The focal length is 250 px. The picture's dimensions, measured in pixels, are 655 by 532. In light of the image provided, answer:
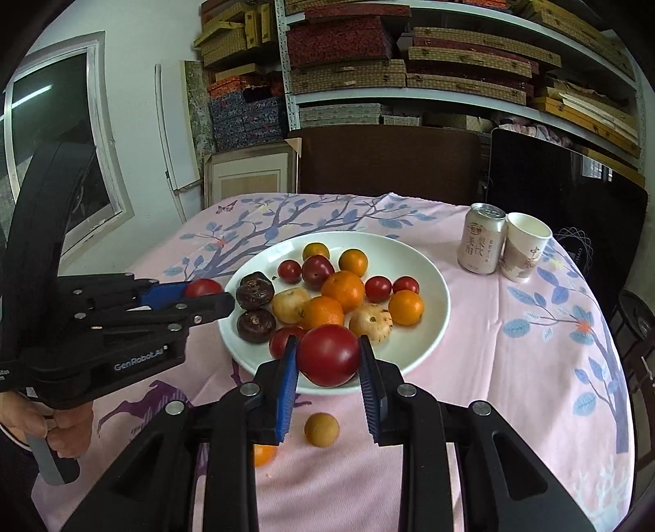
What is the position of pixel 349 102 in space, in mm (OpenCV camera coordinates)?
(96, -830, 970)

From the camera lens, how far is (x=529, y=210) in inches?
29.28

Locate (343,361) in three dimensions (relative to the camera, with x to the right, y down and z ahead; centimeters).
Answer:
(0.6, 3.6, 10.6)

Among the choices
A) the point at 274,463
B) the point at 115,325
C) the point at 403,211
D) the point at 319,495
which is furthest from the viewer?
the point at 403,211

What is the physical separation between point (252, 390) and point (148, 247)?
1.446 m

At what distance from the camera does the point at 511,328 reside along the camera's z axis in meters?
0.231

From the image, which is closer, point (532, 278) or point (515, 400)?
point (515, 400)

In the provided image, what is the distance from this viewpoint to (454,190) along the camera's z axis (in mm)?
940

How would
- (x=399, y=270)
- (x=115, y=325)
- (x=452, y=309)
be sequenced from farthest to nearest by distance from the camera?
(x=399, y=270)
(x=452, y=309)
(x=115, y=325)

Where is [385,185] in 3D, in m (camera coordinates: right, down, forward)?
(0.251, -0.417, 1.049)

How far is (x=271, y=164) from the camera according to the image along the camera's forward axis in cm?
114.0

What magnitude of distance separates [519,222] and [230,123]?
1.538 meters

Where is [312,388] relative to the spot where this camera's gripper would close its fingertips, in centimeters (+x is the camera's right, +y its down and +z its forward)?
(-1.4, 4.6, 4.8)

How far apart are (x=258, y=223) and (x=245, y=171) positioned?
0.893 metres

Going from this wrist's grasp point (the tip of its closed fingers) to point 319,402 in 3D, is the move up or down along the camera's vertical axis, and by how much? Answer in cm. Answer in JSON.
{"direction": "down", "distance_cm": 7.0}

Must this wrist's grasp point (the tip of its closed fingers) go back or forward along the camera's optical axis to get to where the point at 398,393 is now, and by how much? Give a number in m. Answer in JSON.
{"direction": "back", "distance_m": 0.054}

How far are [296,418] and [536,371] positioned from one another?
240 mm

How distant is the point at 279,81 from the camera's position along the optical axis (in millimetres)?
1129

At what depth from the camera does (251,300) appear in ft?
0.829

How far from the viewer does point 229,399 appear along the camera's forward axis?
2.76 inches

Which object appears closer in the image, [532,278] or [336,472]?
[336,472]

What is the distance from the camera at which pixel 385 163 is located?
0.998 m

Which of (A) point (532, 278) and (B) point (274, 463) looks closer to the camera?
(B) point (274, 463)

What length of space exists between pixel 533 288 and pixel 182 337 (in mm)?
394

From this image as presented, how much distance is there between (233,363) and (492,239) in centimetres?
34.7

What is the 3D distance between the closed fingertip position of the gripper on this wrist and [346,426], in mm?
101

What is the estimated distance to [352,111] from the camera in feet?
3.171
